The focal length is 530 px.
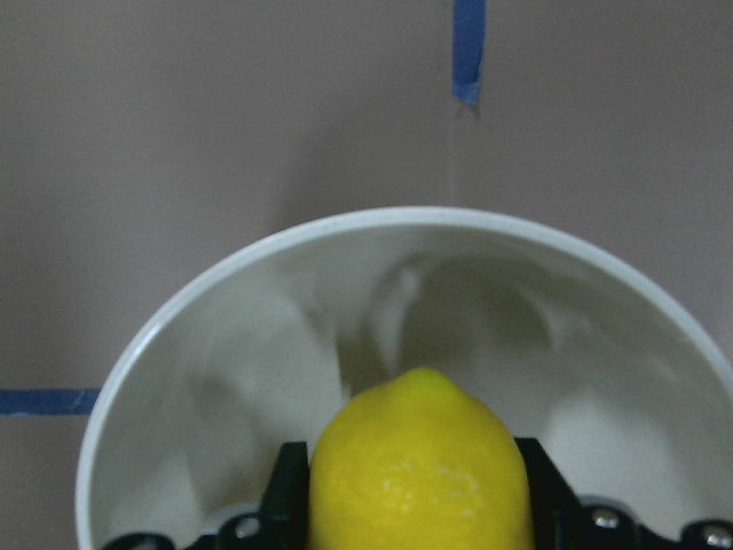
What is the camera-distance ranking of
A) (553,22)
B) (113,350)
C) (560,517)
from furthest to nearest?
(113,350) → (553,22) → (560,517)

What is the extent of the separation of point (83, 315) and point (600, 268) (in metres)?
0.18

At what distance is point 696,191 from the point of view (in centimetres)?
16.8

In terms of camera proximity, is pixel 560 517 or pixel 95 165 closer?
pixel 560 517

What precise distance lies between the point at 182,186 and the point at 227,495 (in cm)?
10.5

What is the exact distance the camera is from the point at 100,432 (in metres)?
0.17

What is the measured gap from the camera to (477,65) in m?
0.16

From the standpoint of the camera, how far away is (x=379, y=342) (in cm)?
17.5

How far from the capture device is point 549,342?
0.575ft

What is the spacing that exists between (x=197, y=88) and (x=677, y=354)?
0.18 meters

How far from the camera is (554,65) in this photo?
0.16m

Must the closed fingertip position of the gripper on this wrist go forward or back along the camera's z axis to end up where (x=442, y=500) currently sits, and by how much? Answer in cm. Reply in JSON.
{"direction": "back", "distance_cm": 4.6}

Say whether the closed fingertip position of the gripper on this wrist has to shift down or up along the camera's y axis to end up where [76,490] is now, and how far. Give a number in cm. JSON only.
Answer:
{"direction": "down", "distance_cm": 2.4}

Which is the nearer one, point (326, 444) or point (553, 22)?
point (326, 444)

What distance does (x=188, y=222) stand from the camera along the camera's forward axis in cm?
18.2

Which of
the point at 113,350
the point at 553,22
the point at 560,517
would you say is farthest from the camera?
the point at 113,350

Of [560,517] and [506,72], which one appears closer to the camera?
[560,517]

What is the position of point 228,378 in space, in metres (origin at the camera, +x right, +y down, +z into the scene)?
(-0.045, 0.033, 0.173)

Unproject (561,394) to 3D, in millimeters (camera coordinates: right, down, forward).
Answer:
(67, 41, 183)

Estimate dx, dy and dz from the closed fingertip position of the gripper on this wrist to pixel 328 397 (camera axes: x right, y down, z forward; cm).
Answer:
(-2.6, -1.7, 1.8)

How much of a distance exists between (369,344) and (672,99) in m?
0.12

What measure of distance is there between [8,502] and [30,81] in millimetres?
158

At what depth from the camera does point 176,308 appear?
6.52 inches

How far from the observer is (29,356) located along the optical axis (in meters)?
0.19

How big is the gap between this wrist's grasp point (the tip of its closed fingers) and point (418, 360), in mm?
35

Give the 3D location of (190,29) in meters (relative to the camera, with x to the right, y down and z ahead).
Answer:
(-0.056, -0.079, 0.169)

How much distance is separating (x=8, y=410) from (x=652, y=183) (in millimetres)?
240
